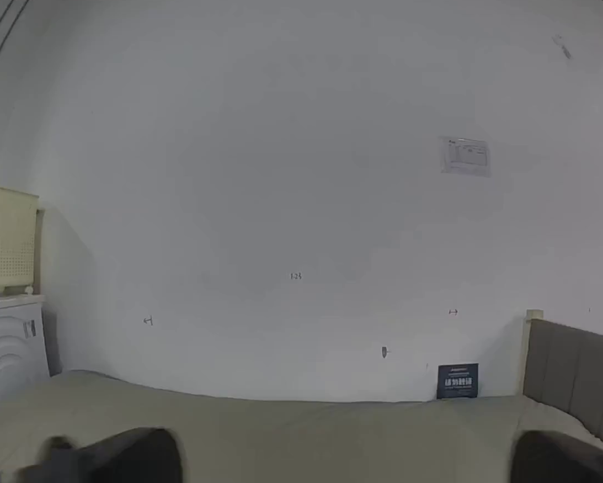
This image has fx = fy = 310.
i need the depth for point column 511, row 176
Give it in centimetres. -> 109.6 centimetres
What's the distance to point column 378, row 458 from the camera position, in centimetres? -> 63.1 centimetres
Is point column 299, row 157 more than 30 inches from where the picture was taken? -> Yep
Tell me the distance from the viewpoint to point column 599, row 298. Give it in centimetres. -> 97.3 centimetres
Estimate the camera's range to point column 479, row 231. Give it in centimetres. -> 109.3 centimetres
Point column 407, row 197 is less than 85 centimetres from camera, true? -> Nope
